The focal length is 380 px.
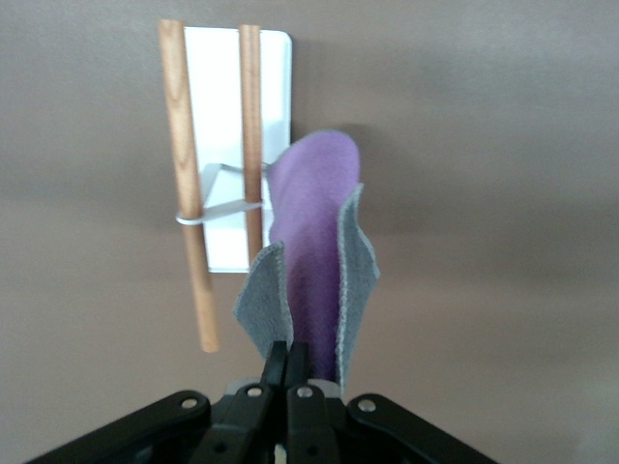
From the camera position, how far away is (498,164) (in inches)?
15.45

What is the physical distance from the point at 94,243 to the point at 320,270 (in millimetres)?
324

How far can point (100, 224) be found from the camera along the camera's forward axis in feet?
1.288

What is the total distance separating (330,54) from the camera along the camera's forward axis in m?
0.334

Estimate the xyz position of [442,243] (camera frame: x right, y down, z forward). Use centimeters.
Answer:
(14.9, 0.8, 43.1)

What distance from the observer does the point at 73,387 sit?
1.614 ft

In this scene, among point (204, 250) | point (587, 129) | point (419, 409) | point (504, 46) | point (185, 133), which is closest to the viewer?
point (185, 133)

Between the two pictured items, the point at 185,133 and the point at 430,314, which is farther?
the point at 430,314

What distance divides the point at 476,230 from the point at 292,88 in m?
0.256

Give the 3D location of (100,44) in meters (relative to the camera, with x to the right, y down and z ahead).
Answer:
(-0.183, -0.164, 0.319)

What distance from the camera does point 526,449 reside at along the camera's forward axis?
625mm

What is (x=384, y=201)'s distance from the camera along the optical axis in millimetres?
403

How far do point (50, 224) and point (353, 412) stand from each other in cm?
40.5

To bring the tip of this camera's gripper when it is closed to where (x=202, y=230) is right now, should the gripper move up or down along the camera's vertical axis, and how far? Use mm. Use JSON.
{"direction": "up", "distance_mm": 66}

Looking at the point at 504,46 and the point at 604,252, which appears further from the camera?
the point at 604,252

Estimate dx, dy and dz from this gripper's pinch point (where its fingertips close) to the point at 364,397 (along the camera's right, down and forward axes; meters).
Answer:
(0.026, -0.013, -0.050)

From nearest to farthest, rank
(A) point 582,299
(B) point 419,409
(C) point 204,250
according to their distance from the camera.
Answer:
(C) point 204,250
(A) point 582,299
(B) point 419,409

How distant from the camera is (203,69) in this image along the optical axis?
33.0cm

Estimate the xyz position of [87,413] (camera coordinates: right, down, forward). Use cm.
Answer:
(-31.3, 24.6, 51.6)

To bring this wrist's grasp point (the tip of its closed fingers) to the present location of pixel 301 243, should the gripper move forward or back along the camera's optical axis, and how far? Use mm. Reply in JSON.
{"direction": "forward", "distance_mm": 34}

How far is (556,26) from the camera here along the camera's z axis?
1.102 ft

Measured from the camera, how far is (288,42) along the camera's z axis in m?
0.319

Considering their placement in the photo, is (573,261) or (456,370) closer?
(573,261)

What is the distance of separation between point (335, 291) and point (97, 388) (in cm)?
47.2

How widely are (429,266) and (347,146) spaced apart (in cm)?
24.3

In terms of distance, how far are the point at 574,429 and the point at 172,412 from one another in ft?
2.406

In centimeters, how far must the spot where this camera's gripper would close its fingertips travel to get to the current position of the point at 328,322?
3.0
